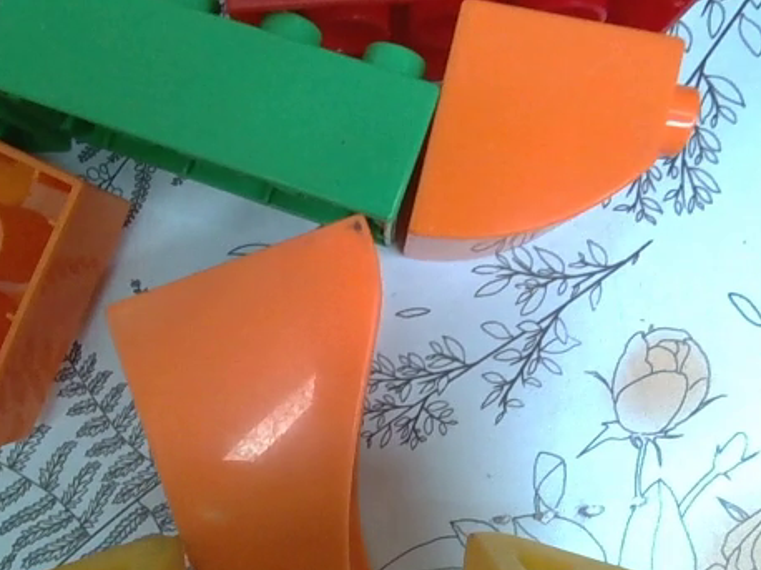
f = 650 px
Q1. Is the orange curved brick near (560, 105) narrow enough to fit between the fingers when they open to 40 millimetres? Yes or no?
A1. Yes.

Q2. With the green brick near (309, 130) as the reference, is the orange curved brick near (560, 105) to its left or right in the image?
A2. Right.

